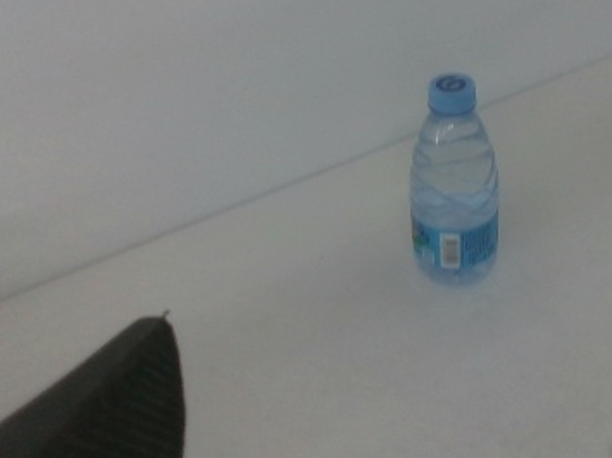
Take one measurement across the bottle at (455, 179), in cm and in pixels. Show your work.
Actual size: about 6.1 cm
Endpoints: (411, 179), (497, 179)
Size in the image = 497 - 411 = 86 px
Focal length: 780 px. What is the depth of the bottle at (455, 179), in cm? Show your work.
Depth = focal length * actual size / size in the image = 780 * 6.1 / 86 = 55.3 cm
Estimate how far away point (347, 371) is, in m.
0.538
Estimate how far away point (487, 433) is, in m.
0.490
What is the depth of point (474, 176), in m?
0.535
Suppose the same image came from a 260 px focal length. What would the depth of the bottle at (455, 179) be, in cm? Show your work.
Depth = focal length * actual size / size in the image = 260 * 6.1 / 86 = 18.4 cm
